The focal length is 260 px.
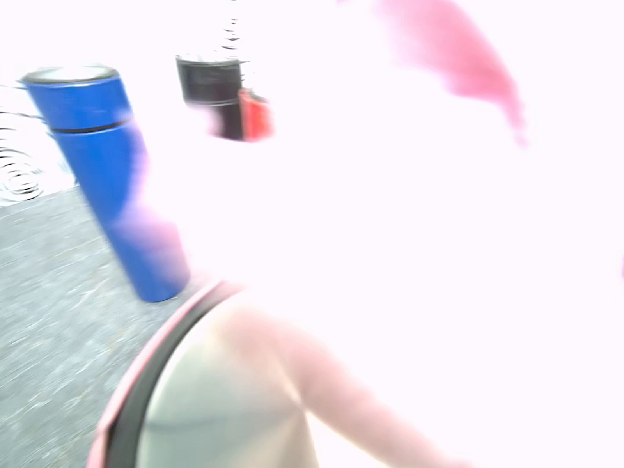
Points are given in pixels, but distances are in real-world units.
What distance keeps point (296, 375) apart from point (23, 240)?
492 mm

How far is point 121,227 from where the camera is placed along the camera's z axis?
0.234 metres

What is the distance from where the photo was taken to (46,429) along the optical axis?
0.206 metres

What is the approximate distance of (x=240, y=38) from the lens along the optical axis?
0.589m

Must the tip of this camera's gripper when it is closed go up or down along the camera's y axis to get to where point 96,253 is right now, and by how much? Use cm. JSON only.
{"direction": "up", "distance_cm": 2.6}

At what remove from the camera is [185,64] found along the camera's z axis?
219 mm

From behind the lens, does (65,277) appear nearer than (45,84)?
No

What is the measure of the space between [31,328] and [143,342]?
125 mm

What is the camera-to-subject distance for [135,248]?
25.0 cm

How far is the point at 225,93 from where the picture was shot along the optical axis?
0.768 ft

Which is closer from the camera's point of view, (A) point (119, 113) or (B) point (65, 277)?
(A) point (119, 113)

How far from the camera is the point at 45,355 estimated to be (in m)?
0.247

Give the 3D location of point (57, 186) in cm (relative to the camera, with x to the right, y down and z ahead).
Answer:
(-48.5, -8.5, 47.2)

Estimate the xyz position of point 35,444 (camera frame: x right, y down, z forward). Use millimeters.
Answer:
(-226, 160, 199)

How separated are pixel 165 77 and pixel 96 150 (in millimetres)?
433

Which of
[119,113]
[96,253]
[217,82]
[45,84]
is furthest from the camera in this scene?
[96,253]

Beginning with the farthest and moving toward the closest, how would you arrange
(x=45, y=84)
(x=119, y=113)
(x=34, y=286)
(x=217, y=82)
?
1. (x=34, y=286)
2. (x=217, y=82)
3. (x=119, y=113)
4. (x=45, y=84)

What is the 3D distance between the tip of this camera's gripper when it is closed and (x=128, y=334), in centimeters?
26.6

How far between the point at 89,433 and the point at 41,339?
12.3cm

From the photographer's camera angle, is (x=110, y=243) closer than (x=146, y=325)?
Yes

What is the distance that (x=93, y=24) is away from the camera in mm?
421

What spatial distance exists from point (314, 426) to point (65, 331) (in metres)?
0.337

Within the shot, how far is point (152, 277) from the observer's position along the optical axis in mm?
277

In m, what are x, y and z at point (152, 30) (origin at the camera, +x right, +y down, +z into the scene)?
(-0.299, -0.356, 0.477)

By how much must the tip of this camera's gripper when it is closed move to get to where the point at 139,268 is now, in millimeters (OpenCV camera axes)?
(-178, -17, 172)

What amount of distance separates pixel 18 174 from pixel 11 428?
426mm
